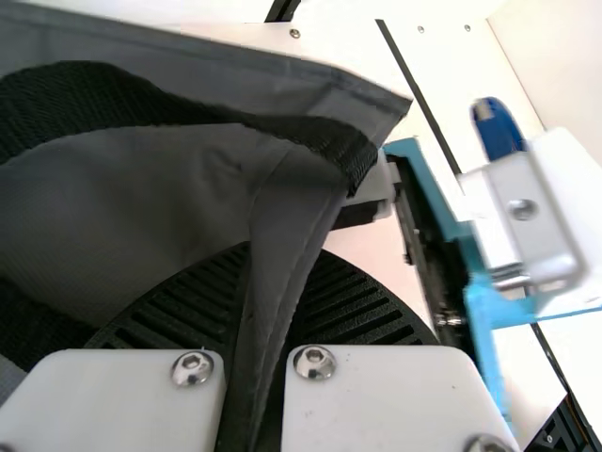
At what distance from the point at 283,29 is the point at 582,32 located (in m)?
0.518

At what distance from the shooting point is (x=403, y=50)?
55.8cm

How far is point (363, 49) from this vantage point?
0.515 m

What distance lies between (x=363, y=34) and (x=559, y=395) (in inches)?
22.26

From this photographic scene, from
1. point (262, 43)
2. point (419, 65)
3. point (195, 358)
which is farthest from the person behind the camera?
point (419, 65)

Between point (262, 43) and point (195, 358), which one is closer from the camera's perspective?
point (195, 358)

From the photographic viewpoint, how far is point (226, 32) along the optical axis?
1.358ft

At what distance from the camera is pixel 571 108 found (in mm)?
646

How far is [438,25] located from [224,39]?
0.409 m

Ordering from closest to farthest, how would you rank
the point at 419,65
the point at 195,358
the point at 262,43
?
the point at 195,358 → the point at 262,43 → the point at 419,65

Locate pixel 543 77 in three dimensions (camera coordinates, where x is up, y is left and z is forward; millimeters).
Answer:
(261, -444, 666)

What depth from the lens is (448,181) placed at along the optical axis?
20.23 inches

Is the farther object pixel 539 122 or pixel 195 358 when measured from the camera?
pixel 539 122

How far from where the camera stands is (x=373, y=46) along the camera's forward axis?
52.7 cm

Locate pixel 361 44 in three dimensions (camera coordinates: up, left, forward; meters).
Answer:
(0.248, -0.086, 0.516)

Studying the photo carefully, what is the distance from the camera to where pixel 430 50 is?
0.591 m

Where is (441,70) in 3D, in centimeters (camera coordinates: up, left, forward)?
(24.2, -22.7, 58.9)

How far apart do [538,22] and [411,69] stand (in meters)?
0.301

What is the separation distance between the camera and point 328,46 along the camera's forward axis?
1.587ft

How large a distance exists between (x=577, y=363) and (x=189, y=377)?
0.644 metres

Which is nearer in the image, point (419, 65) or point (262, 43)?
point (262, 43)

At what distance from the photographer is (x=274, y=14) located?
442mm

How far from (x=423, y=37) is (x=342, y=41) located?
0.590ft
